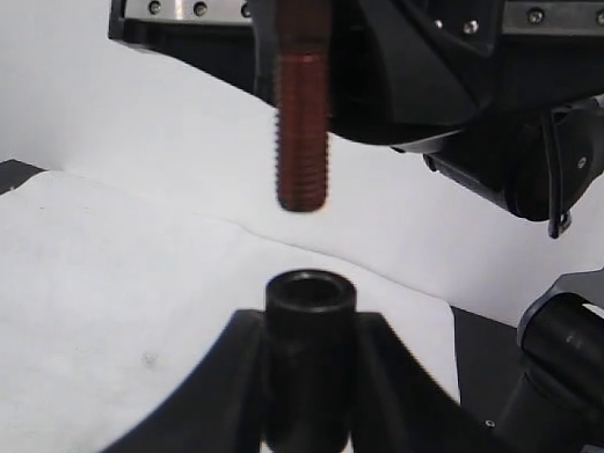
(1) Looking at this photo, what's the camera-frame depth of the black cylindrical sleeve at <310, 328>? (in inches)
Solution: Roughly 4.0 inches
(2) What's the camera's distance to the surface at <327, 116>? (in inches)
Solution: Roughly 3.5 inches
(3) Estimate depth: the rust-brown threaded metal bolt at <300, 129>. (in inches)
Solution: Roughly 3.4 inches
